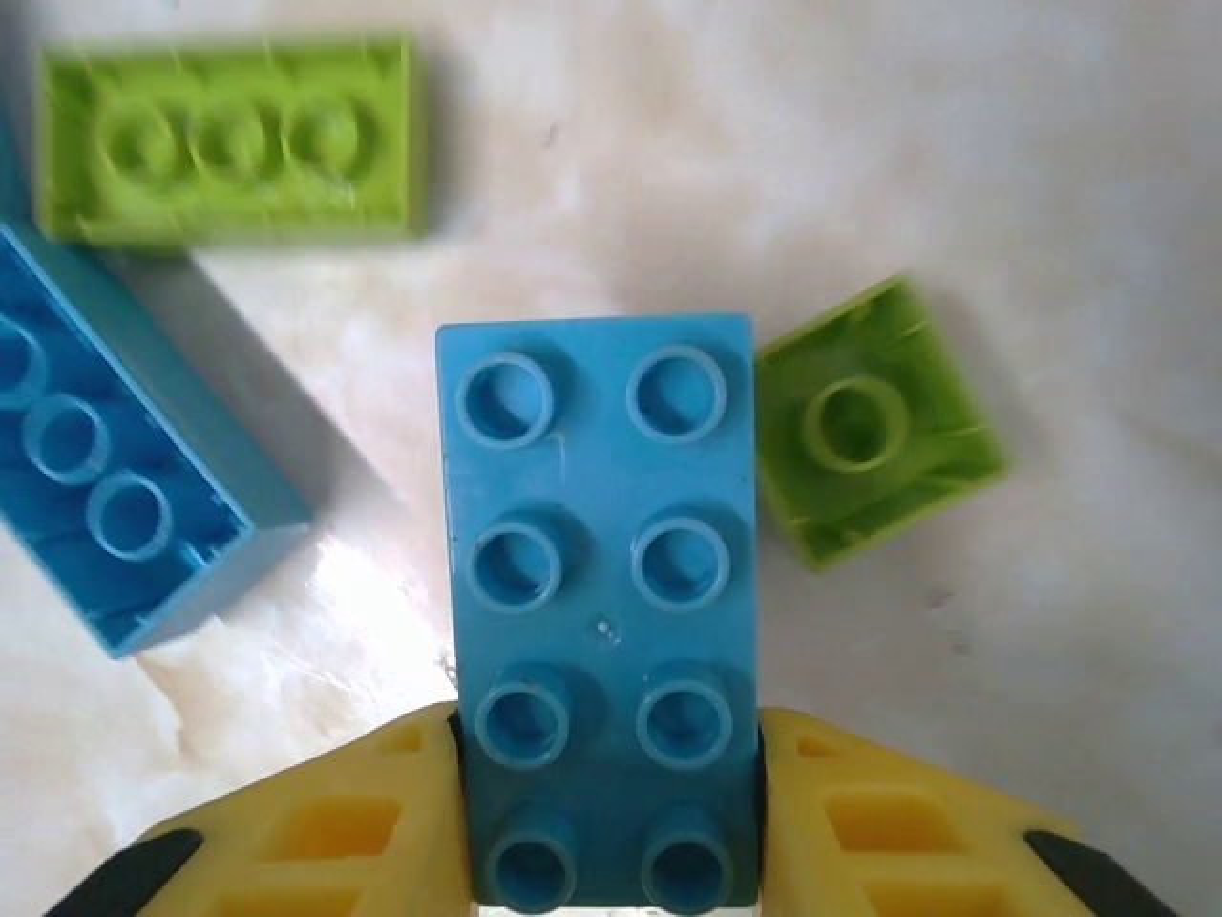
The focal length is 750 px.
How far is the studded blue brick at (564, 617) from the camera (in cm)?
7.8
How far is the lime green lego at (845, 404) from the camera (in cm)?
11.2
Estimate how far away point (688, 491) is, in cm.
7.5
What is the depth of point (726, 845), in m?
0.077
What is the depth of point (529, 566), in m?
0.078
